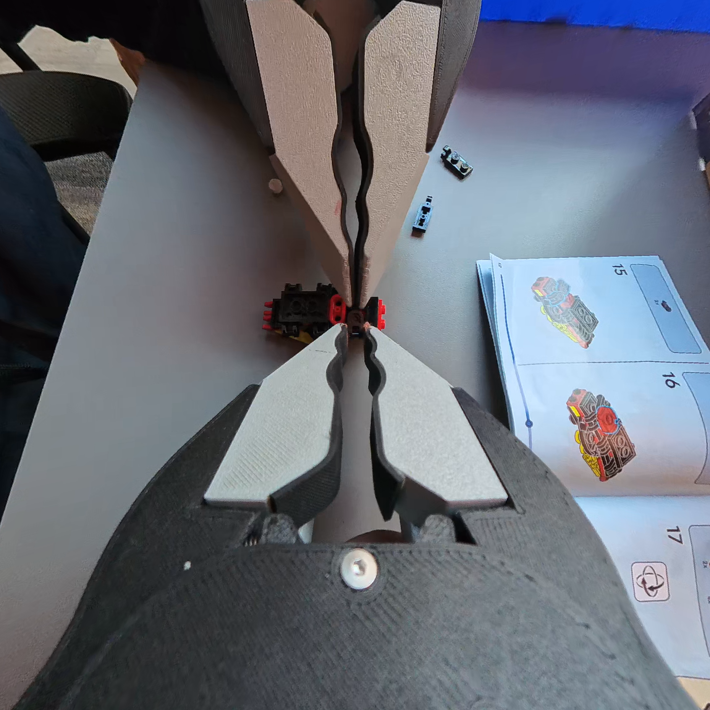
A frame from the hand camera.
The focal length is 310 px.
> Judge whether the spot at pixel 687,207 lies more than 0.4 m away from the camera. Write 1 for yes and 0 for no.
0
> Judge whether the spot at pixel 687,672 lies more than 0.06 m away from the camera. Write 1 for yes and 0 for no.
1
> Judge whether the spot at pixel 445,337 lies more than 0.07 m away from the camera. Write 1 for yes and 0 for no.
1
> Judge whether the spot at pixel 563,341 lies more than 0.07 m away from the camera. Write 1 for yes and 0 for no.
1
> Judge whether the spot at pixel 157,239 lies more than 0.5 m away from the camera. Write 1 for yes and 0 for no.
0
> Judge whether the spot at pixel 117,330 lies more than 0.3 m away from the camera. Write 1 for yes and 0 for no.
0
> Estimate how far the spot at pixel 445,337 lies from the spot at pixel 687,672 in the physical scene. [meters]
~0.179 m
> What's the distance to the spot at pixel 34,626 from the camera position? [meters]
~0.145 m
